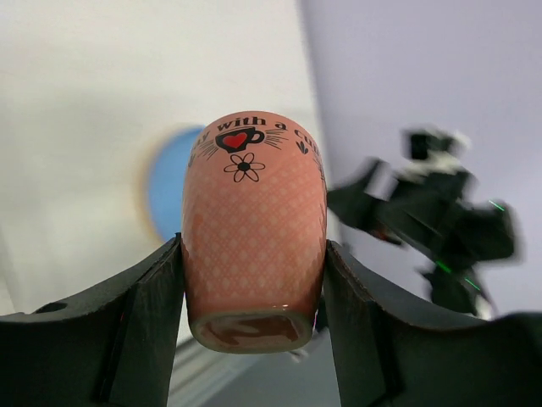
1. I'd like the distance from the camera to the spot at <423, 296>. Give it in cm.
about 81 cm
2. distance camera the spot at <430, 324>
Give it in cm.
about 6 cm
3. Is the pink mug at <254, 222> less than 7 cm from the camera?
nope
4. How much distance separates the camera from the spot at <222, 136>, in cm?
about 14 cm
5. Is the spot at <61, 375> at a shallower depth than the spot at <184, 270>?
yep
